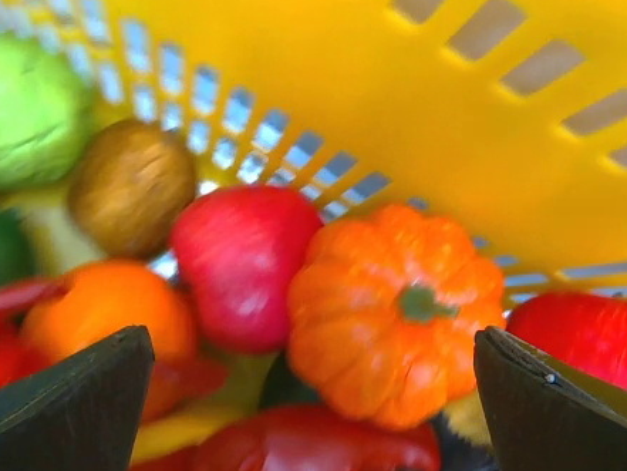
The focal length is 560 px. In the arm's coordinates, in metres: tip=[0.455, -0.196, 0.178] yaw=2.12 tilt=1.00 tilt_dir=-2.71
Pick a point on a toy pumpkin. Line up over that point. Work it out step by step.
Toy pumpkin: pixel (395, 313)
Spot straight below the gripper: (283, 338)
Gap right in the image ≈ 0.034 m
Gap up in the image ≈ 0.008 m
Image right, in the arm's axes = (cos(yaw), sin(yaw)) = (cos(2.12), sin(2.12)) = (-0.522, 0.853)
Image up, in the arm's axes = (-sin(yaw), cos(yaw)) = (-0.853, -0.522)
Move = gap right × image right + gap up × image up = 0.034 × (-0.522, 0.853) + 0.008 × (-0.853, -0.522) = (-0.025, 0.025) m
New position = tip + move = (0.455, -0.196) + (-0.025, 0.025) = (0.430, -0.171) m
Length of the move = √((-0.025)² + 0.025²) = 0.035 m
Already lined up (within 0.02 m)? 0.035 ≥ 0.02, so no
